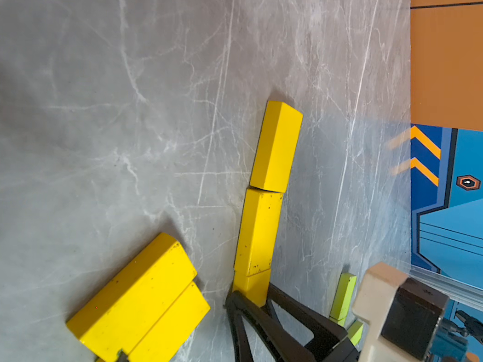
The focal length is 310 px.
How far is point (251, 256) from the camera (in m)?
0.229
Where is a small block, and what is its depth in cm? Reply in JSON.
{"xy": [261, 211], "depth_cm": 22.6}
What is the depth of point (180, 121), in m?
0.169
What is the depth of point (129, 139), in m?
0.149
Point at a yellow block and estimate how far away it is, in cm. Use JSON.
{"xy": [280, 131], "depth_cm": 22.3}
